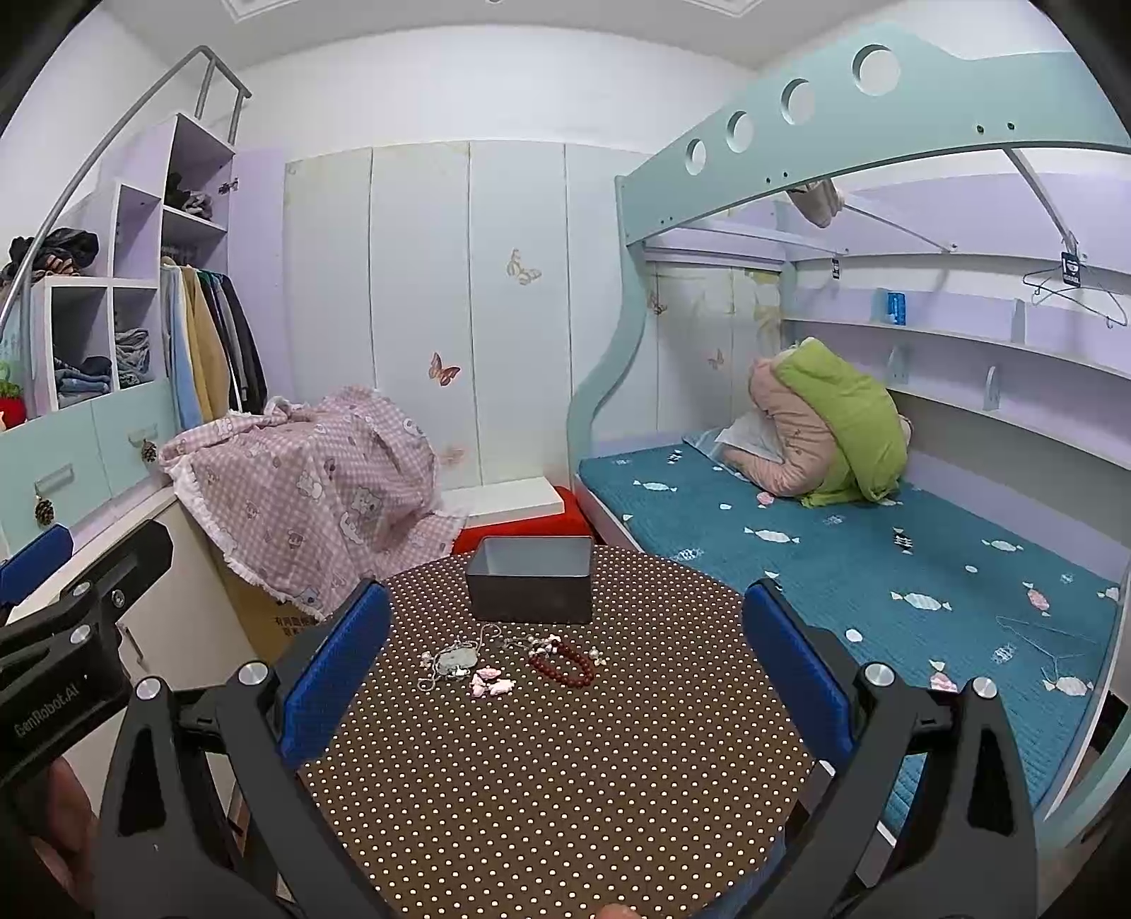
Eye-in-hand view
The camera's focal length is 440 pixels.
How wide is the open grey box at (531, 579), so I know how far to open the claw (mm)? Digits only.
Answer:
144
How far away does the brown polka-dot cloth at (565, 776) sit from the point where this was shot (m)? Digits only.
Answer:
0.284
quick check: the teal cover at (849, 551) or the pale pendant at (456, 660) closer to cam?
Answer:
pale pendant
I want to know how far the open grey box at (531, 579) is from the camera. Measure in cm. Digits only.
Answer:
46.7
